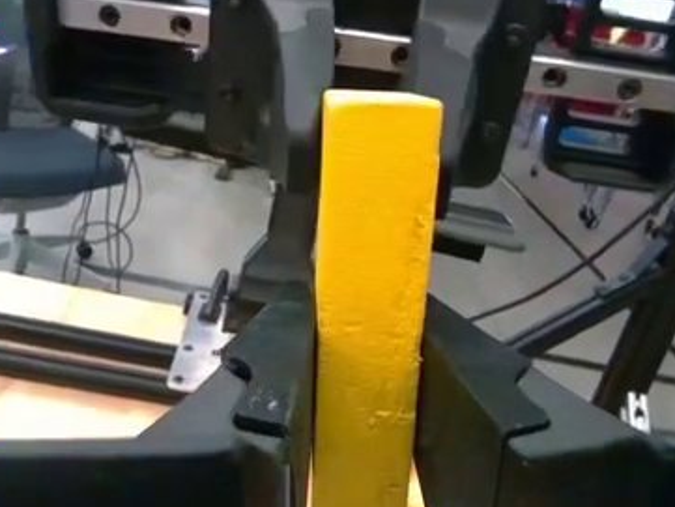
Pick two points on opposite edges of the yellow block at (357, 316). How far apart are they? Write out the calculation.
Actual size ≈ 1.6 cm
Endpoints: (314, 314), (423, 321)
Apparent size = √((423 - 314)² + (321 - 314)²) = 109 px
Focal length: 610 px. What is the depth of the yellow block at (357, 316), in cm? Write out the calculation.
Depth = focal length · actual size / apparent size = 610 · 1.6 / 109 = 9.0 cm
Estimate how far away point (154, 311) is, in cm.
73.6
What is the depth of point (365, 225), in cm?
8.7
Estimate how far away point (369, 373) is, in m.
0.091
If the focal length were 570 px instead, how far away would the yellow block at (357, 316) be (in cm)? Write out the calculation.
Depth = focal length · actual size / apparent size = 570 · 1.6 / 109 = 8.4 cm
